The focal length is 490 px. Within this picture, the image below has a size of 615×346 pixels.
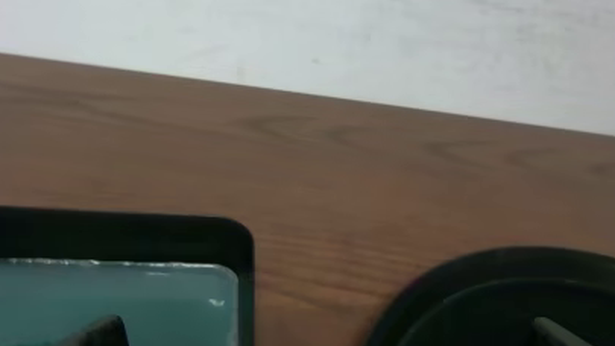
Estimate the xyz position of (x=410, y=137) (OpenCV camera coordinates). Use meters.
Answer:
(0.116, -0.040, 0.548)

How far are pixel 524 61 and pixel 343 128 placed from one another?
0.241 metres

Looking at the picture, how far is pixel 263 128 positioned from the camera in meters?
0.522

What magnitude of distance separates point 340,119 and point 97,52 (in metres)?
0.297

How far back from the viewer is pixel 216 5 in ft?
1.822

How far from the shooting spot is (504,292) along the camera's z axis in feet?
1.149

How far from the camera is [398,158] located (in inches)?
19.83

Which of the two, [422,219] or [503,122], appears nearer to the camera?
[422,219]

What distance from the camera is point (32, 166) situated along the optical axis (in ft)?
1.352

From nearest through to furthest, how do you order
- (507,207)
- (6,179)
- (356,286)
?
(356,286)
(6,179)
(507,207)

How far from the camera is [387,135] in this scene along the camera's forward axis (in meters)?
0.544

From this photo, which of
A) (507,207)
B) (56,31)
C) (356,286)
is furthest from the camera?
(56,31)

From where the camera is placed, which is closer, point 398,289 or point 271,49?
point 398,289

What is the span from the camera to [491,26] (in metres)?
0.564

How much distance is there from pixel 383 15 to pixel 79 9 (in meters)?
0.344

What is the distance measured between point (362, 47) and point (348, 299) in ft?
1.121

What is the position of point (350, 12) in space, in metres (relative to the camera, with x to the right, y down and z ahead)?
(0.049, -0.182, 0.558)

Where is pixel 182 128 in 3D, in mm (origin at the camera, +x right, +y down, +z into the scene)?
(-124, -45, 500)

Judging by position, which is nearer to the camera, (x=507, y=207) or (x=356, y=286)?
(x=356, y=286)

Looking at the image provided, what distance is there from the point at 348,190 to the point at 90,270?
220 mm

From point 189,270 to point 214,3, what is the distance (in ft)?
1.121

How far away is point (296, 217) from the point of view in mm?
401

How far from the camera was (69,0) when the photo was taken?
1.826ft
